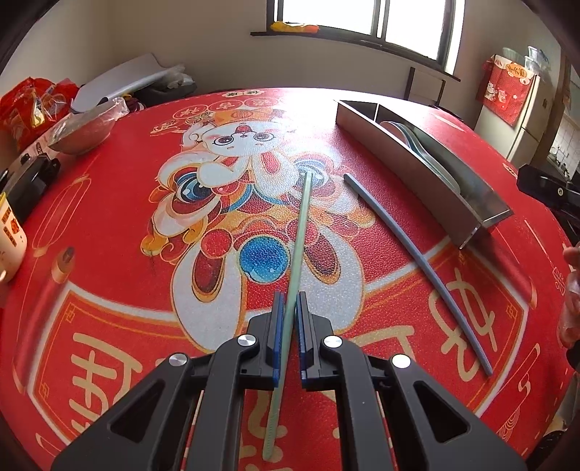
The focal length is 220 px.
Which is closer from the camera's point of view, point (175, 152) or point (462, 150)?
point (175, 152)

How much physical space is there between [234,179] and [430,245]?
7.54 inches

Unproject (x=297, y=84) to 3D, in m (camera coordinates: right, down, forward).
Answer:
(0.053, -0.888, 1.037)

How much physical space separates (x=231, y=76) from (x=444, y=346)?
52.16 inches

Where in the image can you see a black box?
[29, 178]

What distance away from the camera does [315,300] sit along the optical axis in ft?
0.44

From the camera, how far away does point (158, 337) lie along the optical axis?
111 mm

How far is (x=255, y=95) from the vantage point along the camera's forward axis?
0.42 meters

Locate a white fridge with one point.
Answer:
(536, 115)

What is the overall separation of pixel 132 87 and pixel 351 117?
799mm

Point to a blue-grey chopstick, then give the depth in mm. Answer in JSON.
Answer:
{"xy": [424, 263], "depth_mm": 147}

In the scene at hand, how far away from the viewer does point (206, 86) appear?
36.95 inches

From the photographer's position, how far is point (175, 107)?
1.298 feet

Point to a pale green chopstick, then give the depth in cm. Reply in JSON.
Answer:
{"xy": [300, 233], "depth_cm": 16.6}

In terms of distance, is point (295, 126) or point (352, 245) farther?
point (295, 126)

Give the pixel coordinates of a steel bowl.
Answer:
[85, 134]

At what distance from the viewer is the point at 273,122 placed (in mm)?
307

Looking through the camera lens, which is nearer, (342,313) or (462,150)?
(342,313)

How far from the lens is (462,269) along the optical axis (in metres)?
0.15

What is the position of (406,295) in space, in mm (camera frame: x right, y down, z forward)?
(82, 37, 137)

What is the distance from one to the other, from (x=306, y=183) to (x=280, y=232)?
6.5cm

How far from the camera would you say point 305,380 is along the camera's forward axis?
0.07 meters
